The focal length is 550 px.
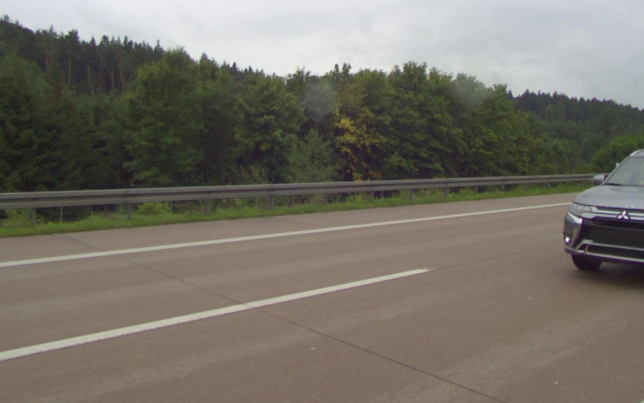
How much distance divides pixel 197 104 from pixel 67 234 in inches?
1346

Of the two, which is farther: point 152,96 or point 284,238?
point 152,96

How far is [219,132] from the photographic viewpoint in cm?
4665

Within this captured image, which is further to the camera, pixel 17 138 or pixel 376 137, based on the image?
pixel 376 137

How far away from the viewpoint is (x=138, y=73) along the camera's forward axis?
4251 cm

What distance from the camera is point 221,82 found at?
150ft

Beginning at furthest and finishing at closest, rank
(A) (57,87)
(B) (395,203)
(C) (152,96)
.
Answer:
(A) (57,87), (C) (152,96), (B) (395,203)

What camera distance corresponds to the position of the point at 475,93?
234 feet

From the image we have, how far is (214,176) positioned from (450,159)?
28.4m

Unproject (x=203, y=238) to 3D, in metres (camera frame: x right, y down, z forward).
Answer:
(-2.17, 0.65, 10.07)

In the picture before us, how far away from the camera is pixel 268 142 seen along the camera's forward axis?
4160cm

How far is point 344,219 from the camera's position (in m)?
13.1

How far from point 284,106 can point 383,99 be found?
1780cm

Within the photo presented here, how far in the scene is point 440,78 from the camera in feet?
217

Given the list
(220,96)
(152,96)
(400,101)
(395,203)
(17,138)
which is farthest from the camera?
(400,101)

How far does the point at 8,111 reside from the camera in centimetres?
3878

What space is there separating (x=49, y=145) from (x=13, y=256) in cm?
3700

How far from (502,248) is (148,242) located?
6.00 metres

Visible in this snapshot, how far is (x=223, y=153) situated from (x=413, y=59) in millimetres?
28723

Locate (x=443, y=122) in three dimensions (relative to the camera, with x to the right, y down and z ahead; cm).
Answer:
(1419, -889, 6358)

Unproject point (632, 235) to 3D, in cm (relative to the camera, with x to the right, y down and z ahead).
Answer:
(380, 39, 684)

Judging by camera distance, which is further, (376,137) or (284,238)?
(376,137)

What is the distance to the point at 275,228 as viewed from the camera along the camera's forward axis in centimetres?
1136
